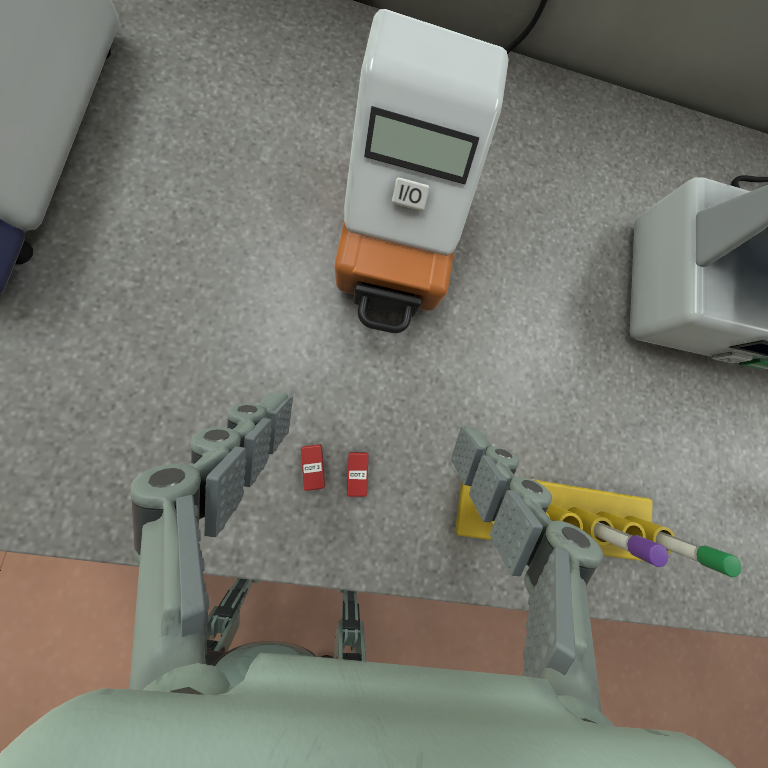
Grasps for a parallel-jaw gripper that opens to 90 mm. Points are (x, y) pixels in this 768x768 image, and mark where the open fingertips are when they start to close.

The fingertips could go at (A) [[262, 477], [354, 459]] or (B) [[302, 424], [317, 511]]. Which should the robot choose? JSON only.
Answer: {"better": "B", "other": "blocked"}

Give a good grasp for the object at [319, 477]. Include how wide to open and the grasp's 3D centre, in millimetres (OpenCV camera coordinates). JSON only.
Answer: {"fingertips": [[290, 468], [336, 463]], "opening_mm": 41, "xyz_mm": [-63, 73, 254]}

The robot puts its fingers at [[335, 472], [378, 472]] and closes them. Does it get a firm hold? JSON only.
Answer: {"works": true}

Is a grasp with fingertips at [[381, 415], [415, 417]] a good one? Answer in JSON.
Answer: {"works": false, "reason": "misses"}

